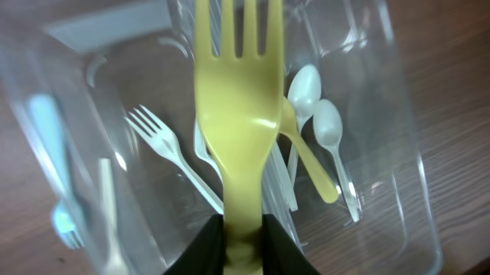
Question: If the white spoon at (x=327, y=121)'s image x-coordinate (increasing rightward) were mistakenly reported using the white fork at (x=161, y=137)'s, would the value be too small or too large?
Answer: too small

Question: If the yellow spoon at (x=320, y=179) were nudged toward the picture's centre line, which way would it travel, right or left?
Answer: left

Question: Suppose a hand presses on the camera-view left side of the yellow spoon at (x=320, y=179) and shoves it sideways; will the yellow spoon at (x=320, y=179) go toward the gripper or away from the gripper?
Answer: away from the gripper

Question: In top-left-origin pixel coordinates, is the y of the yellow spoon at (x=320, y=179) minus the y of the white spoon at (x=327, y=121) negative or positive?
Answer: positive

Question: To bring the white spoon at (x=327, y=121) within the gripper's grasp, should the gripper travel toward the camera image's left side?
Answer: no

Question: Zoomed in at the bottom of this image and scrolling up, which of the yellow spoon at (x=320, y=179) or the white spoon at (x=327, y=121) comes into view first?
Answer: the yellow spoon

